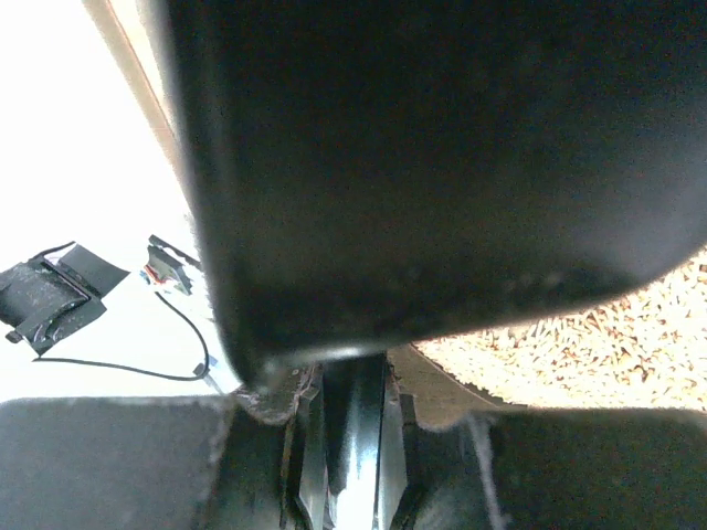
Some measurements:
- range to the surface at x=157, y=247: 0.46 metres
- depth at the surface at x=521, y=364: 0.18 metres
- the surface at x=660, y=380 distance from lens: 0.16 metres
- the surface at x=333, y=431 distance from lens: 0.10 metres
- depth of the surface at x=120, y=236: 0.49 metres
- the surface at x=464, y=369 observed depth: 0.19 metres
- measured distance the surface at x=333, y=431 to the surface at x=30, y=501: 0.08 metres
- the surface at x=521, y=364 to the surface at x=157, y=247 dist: 0.40 metres
